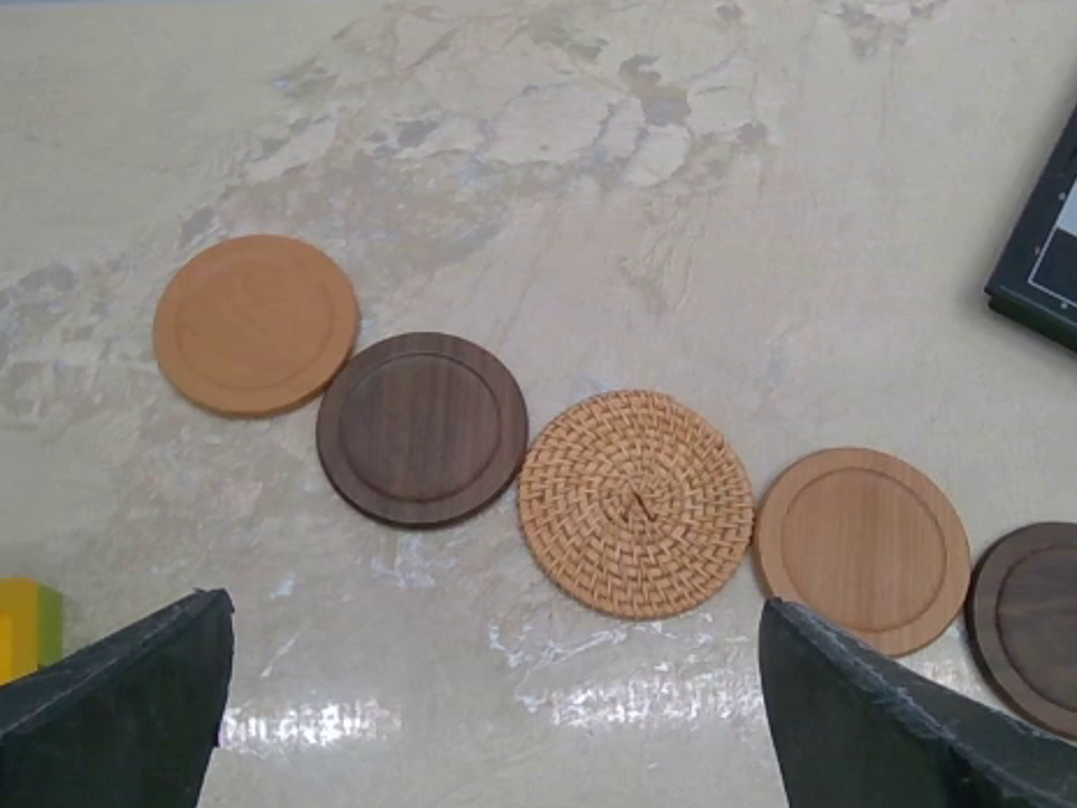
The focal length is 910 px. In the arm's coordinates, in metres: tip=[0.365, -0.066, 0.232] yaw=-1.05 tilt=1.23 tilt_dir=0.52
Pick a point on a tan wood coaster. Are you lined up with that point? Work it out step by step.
Tan wood coaster: at (634, 495)
Spot straight below the gripper: (512, 747)
Error right in the picture ≈ 0.051 m
Error up in the picture ≈ 0.100 m
Picture right, in the arm's axes = (cos(yaw), sin(yaw)) = (cos(-1.05), sin(-1.05)) = (0.498, -0.867)
Picture up, in the arm's axes = (-sin(yaw), cos(yaw)) = (0.867, 0.498)
Move = error right * picture right + error up * picture up = 0.051 * (0.498, -0.867) + 0.100 * (0.867, 0.498) = (0.112, 0.006) m
Target = tip + move = (0.365, -0.066) + (0.112, 0.006) = (0.477, -0.060) m
Length of the move = sqrt(0.112^2 + 0.006^2) = 0.112 m
Lined up (within 0.02 m)? 0.112 >= 0.02, so no
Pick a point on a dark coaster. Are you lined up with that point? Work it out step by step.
Dark coaster: at (1073, 618)
Spot straight below the gripper: (512, 747)
Error right in the picture ≈ 0.228 m
Error up in the picture ≈ 0.048 m
Picture right, in the arm's axes = (cos(yaw), sin(yaw)) = (cos(-1.05), sin(-1.05)) = (0.498, -0.867)
Picture up, in the arm's axes = (-sin(yaw), cos(yaw)) = (0.867, 0.498)
Move = error right * picture right + error up * picture up = 0.228 * (0.498, -0.867) + 0.048 * (0.867, 0.498) = (0.155, -0.174) m
Target = tip + move = (0.365, -0.066) + (0.155, -0.174) = (0.520, -0.240) m
Length of the move = sqrt(0.155^2 + (-0.174)^2) = 0.233 m
Lined up (within 0.02 m)? 0.233 >= 0.02, so no
